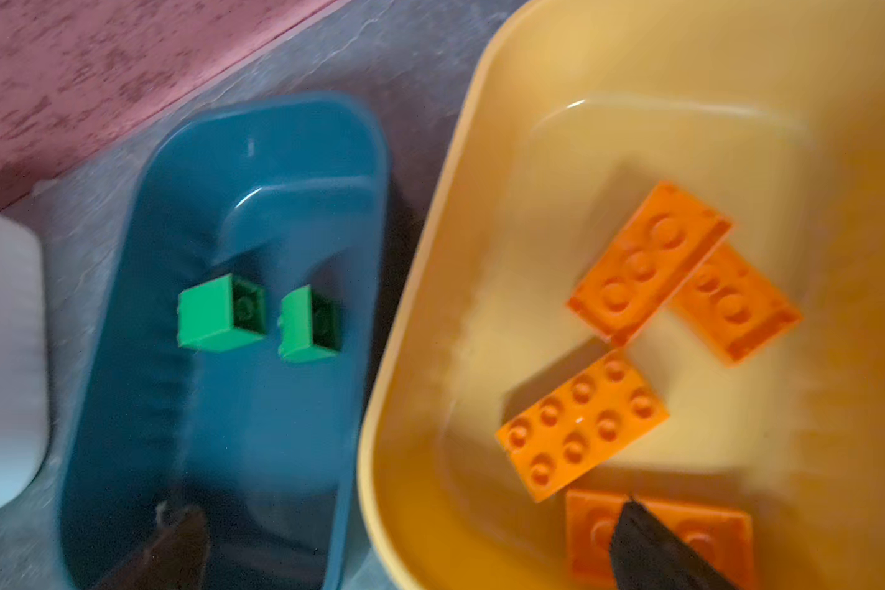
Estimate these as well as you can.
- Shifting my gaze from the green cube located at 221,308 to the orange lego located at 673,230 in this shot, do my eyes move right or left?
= right
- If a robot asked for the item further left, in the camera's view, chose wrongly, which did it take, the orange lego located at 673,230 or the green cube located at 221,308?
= the orange lego
